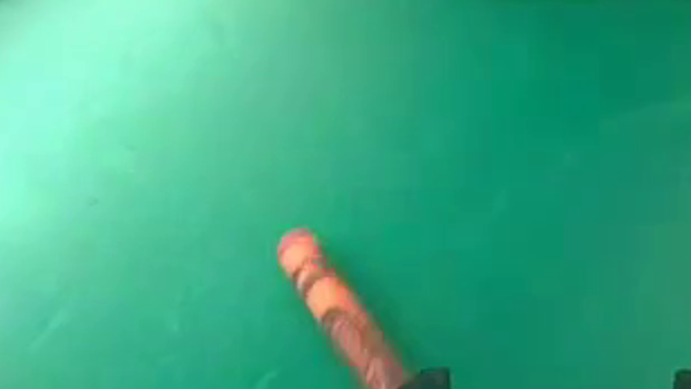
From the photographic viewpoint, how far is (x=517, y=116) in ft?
0.545

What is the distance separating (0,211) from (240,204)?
2.39 inches

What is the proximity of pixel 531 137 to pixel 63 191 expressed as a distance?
0.372ft

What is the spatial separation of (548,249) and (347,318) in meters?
0.045

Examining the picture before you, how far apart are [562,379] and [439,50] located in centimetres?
8.5

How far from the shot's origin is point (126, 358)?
0.170 metres

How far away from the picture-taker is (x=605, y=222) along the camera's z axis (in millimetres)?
150

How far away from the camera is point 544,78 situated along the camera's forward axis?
0.168 meters

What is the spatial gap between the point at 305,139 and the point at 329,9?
0.119 ft

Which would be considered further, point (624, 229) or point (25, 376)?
point (25, 376)

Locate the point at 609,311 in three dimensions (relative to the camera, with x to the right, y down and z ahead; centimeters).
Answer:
(5.4, 2.4, 14.2)

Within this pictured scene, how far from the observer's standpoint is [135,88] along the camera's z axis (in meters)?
0.200

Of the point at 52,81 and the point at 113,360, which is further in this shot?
the point at 52,81

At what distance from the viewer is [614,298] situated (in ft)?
0.469

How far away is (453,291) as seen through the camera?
154 mm

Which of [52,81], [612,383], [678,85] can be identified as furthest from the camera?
[52,81]

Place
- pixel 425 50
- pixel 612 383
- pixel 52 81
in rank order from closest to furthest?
pixel 612 383 < pixel 425 50 < pixel 52 81

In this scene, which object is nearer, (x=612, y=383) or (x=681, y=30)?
(x=612, y=383)

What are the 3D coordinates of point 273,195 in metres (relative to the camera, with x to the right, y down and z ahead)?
(-0.016, 0.001, 0.176)

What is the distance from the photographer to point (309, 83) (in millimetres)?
186

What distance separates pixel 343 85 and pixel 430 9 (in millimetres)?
29

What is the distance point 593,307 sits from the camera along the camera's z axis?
5.65 inches

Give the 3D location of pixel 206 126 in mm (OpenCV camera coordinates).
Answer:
(-32, -16, 189)
